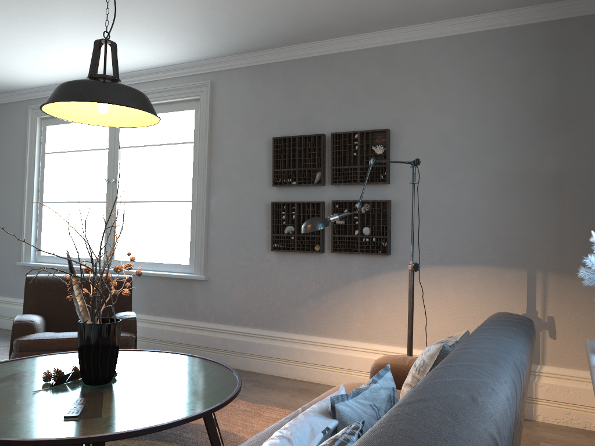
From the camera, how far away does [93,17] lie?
3836mm

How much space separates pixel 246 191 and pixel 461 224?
1842mm

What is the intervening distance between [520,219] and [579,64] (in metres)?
1.07

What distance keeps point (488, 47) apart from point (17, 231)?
17.4 feet

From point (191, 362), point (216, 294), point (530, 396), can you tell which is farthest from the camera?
point (216, 294)

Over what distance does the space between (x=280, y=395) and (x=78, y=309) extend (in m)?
1.94

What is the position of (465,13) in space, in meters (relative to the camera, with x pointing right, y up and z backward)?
(1.17, 1.43, -3.59)

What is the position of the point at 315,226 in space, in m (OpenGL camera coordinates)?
(0.09, -0.03, -2.70)

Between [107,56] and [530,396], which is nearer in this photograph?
[530,396]

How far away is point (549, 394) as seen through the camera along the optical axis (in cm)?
332

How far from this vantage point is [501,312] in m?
2.41

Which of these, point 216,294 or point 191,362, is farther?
point 216,294

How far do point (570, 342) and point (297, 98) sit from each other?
272 centimetres

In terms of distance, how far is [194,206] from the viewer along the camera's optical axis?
4.82m

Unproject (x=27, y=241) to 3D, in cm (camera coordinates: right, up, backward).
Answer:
(-305, -24, -583)

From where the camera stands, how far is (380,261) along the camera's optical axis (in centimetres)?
393

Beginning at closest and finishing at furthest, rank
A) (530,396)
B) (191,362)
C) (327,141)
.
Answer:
(191,362)
(530,396)
(327,141)

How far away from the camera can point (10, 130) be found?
609 cm

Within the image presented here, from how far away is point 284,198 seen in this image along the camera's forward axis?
4339mm

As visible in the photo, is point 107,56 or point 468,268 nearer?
point 468,268

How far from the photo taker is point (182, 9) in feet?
12.0

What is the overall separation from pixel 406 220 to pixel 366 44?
4.64ft

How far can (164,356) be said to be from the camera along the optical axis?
276cm
